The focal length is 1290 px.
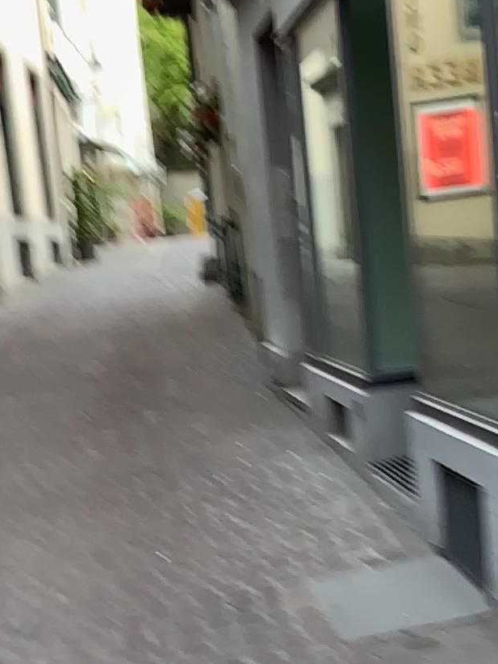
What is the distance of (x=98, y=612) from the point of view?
480 cm

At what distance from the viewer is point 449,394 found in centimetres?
501

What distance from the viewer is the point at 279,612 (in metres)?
4.52

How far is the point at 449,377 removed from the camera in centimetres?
502
